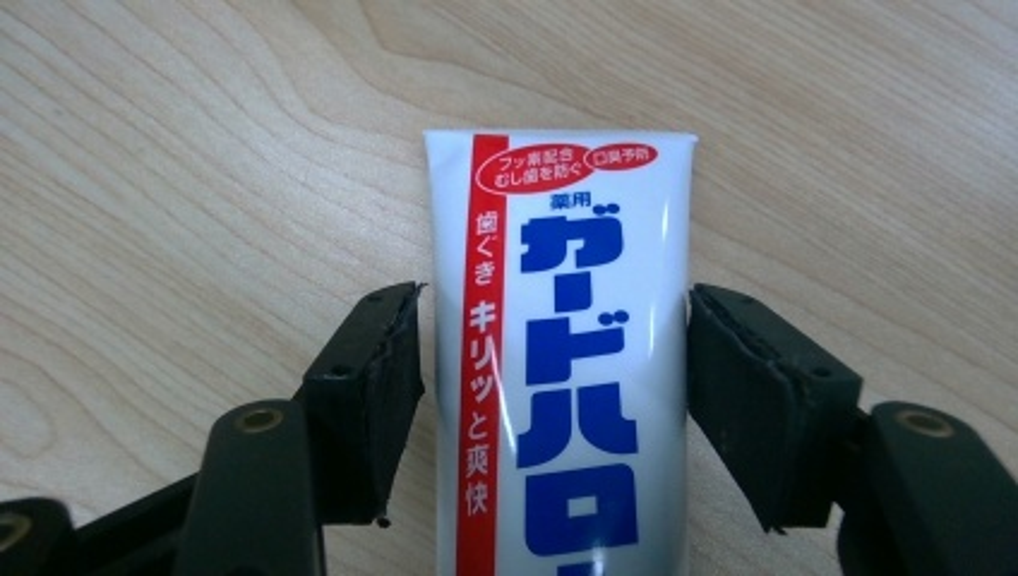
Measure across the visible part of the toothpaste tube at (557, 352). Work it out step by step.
Actual size ≈ 4.2 cm
Endpoints: (438, 352), (683, 352)
Apparent size = 683 - 438 = 245 px
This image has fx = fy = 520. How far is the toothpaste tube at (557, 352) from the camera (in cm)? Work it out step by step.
Distance = focal length × actual size / apparent size = 520 × 4.2 / 245 = 8.9 cm
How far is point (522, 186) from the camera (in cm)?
9.3
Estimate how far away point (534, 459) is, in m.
0.081
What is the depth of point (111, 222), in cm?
12.2
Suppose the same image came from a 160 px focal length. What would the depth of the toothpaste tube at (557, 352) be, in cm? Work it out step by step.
Distance = focal length × actual size / apparent size = 160 × 4.2 / 245 = 2.7 cm
